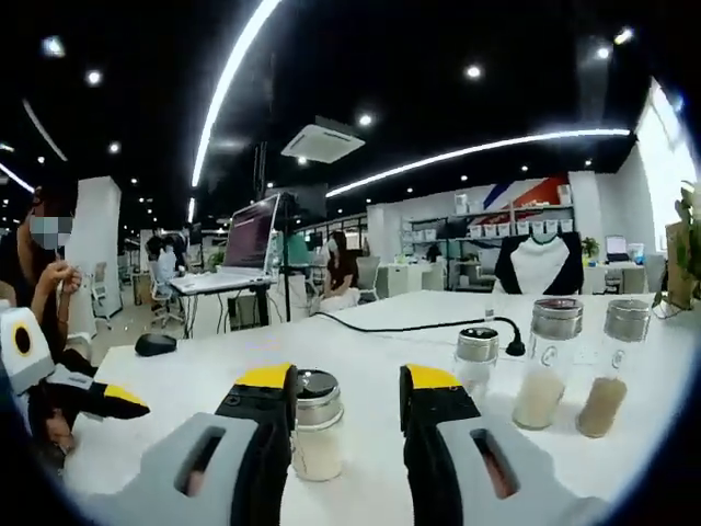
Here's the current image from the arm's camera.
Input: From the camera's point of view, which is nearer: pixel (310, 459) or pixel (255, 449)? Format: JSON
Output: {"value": "pixel (255, 449)"}
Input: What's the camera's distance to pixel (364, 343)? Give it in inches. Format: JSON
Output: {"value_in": 17.2}
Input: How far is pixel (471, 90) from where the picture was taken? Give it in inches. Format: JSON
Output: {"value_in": 78.2}
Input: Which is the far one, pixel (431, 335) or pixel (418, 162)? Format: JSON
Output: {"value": "pixel (418, 162)"}
